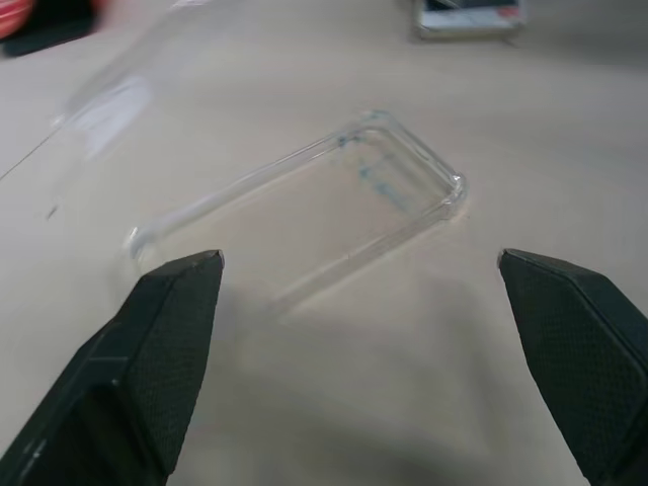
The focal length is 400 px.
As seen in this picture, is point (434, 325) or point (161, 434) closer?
point (161, 434)

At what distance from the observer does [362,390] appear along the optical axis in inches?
4.37

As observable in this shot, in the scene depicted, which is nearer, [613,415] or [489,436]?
[613,415]

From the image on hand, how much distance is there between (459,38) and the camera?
0.686ft

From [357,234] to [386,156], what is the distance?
0.041 metres

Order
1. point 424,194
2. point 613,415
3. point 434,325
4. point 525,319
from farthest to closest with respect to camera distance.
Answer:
1. point 424,194
2. point 434,325
3. point 525,319
4. point 613,415

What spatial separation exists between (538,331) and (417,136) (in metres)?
0.109

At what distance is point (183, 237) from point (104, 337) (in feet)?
0.327

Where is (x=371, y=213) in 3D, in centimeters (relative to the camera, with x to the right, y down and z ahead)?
(1.8, -1.2, 15.1)

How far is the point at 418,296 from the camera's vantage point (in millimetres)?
126

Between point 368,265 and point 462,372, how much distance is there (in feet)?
0.157

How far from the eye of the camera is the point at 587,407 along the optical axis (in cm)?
6.7

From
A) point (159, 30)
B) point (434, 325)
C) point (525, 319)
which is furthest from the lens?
point (159, 30)

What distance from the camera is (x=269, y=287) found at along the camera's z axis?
0.449ft

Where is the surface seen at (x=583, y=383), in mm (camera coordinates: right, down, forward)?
(44, 24, 67)

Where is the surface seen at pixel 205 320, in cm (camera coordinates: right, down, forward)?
(-2.6, 1.7, 8.8)

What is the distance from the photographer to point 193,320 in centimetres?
8.1

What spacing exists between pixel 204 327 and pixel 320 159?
10.3 cm

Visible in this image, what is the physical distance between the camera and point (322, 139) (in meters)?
0.178

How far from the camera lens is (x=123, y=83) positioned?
0.233 m

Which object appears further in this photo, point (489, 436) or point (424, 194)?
point (424, 194)

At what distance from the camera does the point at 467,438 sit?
9.4 cm

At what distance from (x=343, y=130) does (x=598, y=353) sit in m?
0.140
